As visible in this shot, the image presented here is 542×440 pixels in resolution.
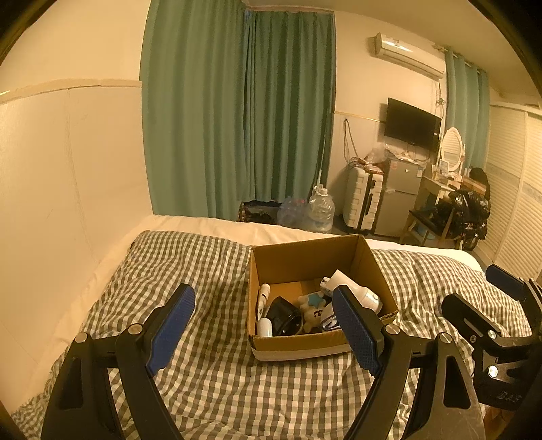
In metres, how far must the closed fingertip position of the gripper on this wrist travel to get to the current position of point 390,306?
0.23

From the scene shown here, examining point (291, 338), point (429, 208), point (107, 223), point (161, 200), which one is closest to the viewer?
point (291, 338)

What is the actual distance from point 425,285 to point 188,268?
0.56m

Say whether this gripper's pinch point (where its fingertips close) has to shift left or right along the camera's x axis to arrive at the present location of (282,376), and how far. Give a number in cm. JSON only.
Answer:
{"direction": "right", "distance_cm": 2.9}

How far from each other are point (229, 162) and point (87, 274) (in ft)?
4.64

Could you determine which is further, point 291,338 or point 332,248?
point 332,248

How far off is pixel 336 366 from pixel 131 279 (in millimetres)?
446

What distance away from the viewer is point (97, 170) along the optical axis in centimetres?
44.2

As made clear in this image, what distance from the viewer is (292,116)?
1829 mm

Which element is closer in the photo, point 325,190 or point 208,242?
point 208,242

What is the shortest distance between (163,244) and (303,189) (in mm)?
1846

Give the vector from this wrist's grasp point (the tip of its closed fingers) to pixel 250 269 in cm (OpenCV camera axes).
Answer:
(-2.1, 3.1, 20.5)

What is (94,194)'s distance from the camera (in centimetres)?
44.6

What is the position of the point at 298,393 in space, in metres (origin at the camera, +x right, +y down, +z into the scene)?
(0.053, 0.247, 0.238)

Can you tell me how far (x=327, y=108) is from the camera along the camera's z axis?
1.75m

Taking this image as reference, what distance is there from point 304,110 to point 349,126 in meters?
0.48

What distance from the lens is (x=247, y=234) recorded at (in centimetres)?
68.2

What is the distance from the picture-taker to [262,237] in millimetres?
664

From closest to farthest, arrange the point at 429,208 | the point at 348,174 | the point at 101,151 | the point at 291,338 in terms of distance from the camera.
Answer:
the point at 291,338 < the point at 101,151 < the point at 429,208 < the point at 348,174

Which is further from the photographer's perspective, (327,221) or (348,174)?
(348,174)

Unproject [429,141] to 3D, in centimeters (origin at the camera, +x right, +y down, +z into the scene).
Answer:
(176.6, -94.0, 154.2)

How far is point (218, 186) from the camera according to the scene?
156.2cm

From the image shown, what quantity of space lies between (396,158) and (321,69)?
1.12 meters

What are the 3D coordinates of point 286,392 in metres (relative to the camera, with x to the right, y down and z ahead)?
(0.034, 0.244, 0.241)

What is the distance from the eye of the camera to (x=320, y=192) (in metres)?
1.65

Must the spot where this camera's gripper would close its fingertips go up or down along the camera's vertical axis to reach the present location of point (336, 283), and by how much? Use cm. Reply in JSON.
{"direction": "down", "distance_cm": 5.2}

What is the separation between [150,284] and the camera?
368 millimetres
